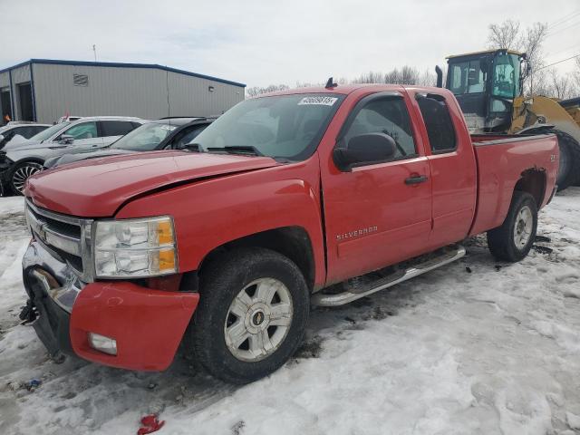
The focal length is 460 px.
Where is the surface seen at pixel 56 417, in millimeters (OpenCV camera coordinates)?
(-1266, 1084, 2471)

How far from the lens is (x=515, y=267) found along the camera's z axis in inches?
194

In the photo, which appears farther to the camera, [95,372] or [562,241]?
[562,241]

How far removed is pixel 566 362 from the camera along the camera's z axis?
2992mm

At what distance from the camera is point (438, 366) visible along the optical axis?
2926 mm

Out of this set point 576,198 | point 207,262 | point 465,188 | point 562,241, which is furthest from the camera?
point 576,198

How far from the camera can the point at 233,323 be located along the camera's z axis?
8.89 feet

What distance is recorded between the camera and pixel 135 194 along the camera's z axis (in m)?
2.31

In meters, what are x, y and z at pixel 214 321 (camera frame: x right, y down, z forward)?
(-0.42, 0.57, 2.52)

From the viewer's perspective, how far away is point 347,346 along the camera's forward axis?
10.5 ft

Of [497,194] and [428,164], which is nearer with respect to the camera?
[428,164]

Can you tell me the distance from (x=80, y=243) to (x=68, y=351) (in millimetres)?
586

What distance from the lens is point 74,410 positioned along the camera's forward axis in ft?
8.28

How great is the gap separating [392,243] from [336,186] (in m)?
0.79

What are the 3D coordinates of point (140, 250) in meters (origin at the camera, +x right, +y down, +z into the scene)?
(-0.75, 0.17, 2.29)

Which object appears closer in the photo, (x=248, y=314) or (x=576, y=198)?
(x=248, y=314)

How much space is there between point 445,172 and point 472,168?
0.45 meters

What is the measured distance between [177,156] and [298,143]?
0.86 m

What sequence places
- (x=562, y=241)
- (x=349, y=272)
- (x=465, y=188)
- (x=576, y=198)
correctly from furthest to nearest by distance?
(x=576, y=198), (x=562, y=241), (x=465, y=188), (x=349, y=272)

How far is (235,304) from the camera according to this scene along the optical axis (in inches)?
105

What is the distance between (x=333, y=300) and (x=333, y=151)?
1018mm

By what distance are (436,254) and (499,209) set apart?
831 mm

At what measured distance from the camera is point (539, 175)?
531cm
